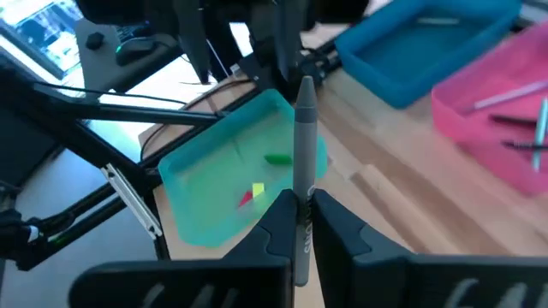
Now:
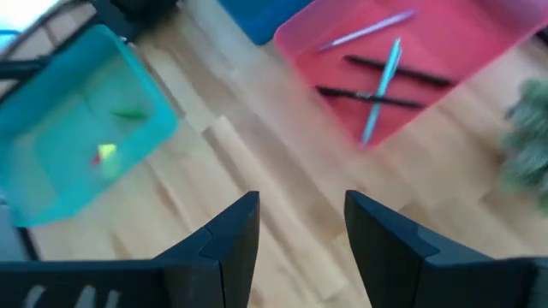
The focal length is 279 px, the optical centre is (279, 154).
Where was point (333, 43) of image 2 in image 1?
[476, 106]
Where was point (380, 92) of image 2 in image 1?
[539, 142]
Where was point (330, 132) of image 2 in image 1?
[489, 178]
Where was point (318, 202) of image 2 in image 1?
[492, 246]
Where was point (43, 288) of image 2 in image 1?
on the gripper
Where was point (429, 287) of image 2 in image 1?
on the gripper
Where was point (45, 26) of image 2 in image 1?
[208, 99]
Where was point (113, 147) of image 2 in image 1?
[262, 186]
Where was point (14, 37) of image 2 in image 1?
[184, 105]
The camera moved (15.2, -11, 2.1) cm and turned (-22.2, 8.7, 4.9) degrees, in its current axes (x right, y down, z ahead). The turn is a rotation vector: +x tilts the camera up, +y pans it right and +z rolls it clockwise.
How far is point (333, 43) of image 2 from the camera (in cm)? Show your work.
Same point in image 1: (476, 106)
Lens distortion: small
Corrected for the turn = (476, 106) rotated by (22.2, -8.7, -4.9) degrees = (434, -26)
Disparity in x = 434 - 333 = 101 px
Pixels from centre = 434 - 279 = 155 px
Depth = (focal length * move right - pixels from centre * move ahead) / disparity = (279 * 15.2 - 155 * 2.1) / 101 = (4240.8 - 325.5) / 101 = 3915.3 / 101 = 38.8 cm
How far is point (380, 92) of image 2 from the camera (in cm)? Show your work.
Same point in image 1: (539, 142)
Lens distortion: small
Corrected for the turn = (539, 142) rotated by (22.2, -8.7, -4.9) degrees = (485, 14)
Disparity in x = 485 - 380 = 105 px
Pixels from centre = 485 - 279 = 206 px
Depth = (focal length * move right - pixels from centre * move ahead) / disparity = (279 * 15.2 - 206 * 2.1) / 105 = (4240.8 - 432.6) / 105 = 3808.2 / 105 = 36.3 cm
